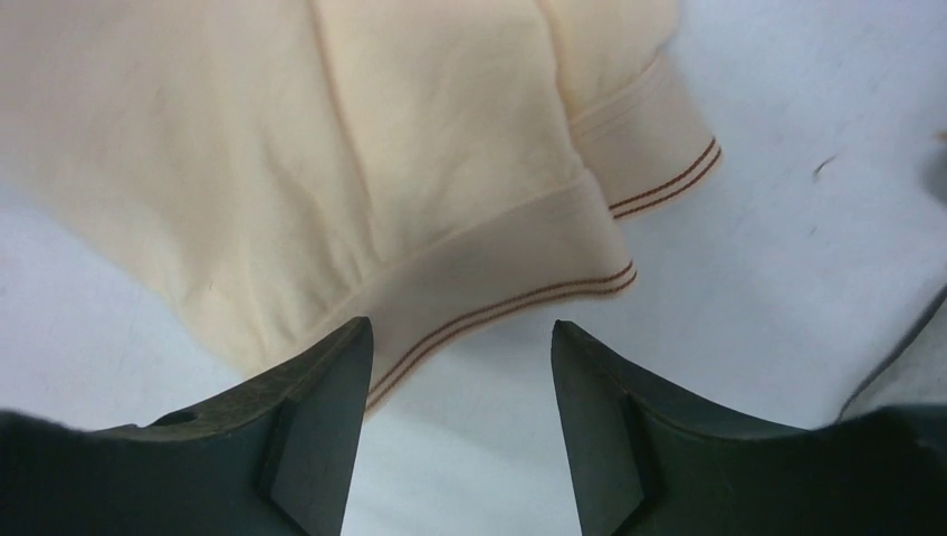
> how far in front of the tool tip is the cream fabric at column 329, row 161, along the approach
30mm
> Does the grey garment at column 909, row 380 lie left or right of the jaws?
right
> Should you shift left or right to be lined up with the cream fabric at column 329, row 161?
left
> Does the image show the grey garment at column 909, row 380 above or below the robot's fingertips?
below
